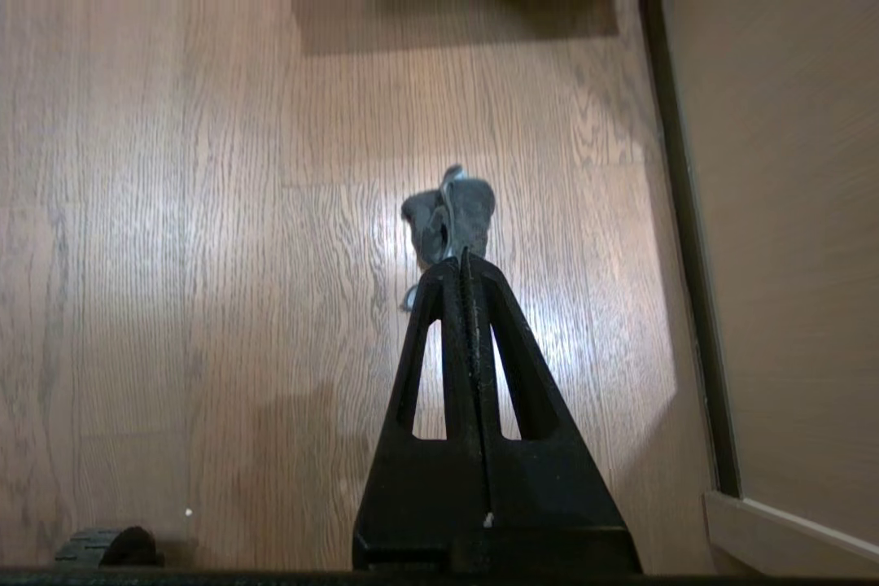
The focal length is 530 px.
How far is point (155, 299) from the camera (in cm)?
65.1
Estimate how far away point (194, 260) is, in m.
0.661
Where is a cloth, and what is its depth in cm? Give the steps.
Location: (458, 213)
Edges: (411, 231), (495, 201)
Apparent size = sqrt((495 - 411)^2 + (231 - 201)^2) = 89 px
Actual size: about 11.1 cm
Depth = focal length * actual size / apparent size = 530 * 11.1 / 89 = 66.1 cm
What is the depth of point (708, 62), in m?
0.571
